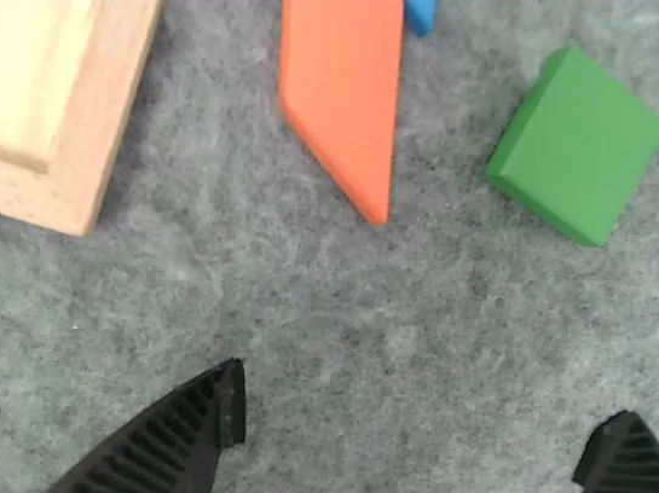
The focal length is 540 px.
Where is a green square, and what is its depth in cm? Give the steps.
Position in the image: (576, 145)
Edge pixels: (538, 214), (617, 81)
Size in the image = √((617 - 538)² + (214 - 81)²) = 155 px
Physical size ≈ 3.6 cm
Distance = focal length · physical size / size in the image = 540 · 3.6 / 155 = 12.5 cm
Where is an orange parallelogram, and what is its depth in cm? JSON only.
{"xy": [345, 98], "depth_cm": 11.7}
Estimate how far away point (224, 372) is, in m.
0.115
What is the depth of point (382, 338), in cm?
13.6
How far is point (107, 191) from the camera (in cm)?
11.7
